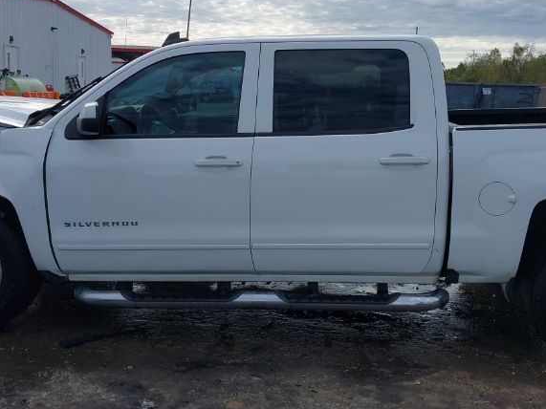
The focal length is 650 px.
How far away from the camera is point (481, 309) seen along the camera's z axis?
17.2ft

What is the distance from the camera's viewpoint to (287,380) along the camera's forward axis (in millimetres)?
3913

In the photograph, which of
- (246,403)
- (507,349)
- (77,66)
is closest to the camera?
(246,403)

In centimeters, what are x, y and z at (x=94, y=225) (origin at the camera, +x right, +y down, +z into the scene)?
(-112, 13, 414)

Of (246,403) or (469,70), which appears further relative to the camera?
(469,70)

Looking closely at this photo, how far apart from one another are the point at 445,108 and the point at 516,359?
67.5 inches

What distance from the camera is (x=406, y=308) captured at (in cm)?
400

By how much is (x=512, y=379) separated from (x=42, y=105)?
4260 millimetres

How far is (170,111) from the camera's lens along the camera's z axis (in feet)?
13.6

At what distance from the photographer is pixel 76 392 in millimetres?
3792

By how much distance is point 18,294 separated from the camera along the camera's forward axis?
4383mm

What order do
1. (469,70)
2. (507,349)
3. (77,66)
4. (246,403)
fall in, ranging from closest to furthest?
(246,403) → (507,349) → (77,66) → (469,70)

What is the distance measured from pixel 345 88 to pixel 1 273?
2546mm

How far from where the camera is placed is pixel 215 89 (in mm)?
4122

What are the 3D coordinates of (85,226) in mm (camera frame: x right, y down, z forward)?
(-1179, 139, 4152)

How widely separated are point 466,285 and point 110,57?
34.6 meters

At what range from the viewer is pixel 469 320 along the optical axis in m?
4.97

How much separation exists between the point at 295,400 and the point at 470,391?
40.4 inches

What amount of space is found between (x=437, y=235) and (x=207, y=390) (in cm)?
163

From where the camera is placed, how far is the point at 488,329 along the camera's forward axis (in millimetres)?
4790

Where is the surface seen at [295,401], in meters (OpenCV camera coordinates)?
(0.13, 1.09, 3.66)

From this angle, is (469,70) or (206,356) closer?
(206,356)

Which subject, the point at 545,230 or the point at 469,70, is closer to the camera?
the point at 545,230
